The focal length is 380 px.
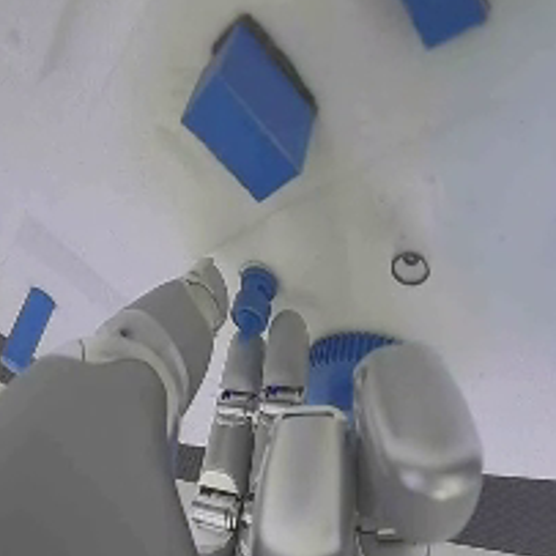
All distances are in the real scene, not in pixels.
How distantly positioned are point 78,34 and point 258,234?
6.7cm

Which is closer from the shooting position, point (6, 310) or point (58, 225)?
point (58, 225)

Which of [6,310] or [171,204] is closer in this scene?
[171,204]

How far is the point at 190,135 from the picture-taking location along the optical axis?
9.6 cm

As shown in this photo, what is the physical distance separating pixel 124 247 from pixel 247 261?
0.167 feet

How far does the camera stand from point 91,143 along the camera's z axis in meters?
0.106

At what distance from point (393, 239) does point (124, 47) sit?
7.7cm

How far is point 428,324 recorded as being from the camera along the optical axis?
12.0 centimetres

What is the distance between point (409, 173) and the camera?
91 millimetres

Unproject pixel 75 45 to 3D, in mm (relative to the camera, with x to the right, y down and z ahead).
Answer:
(-46, -52, 84)

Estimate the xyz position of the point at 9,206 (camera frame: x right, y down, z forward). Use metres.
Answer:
(-0.116, -0.034, 0.141)

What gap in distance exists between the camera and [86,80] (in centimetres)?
9.1

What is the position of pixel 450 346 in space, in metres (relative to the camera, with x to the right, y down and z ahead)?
(0.058, 0.015, 0.123)

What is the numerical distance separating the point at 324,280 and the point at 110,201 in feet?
0.246

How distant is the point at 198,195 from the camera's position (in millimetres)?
112

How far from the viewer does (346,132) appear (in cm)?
8.3

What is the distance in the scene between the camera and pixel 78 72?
0.090 metres

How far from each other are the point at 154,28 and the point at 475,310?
102mm

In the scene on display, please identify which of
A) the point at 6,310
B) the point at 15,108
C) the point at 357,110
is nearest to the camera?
the point at 357,110

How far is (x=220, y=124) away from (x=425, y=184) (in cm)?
5.0

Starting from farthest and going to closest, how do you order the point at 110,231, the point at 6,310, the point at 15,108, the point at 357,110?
the point at 6,310, the point at 110,231, the point at 15,108, the point at 357,110

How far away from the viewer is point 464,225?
94mm

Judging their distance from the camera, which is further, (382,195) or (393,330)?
(393,330)
